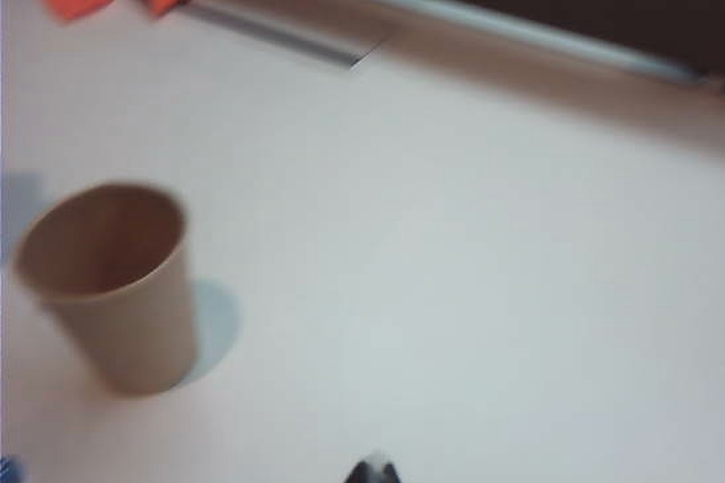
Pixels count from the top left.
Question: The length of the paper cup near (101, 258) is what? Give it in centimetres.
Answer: 10.5 cm

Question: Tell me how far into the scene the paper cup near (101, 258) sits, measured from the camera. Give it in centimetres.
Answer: 32.2 cm

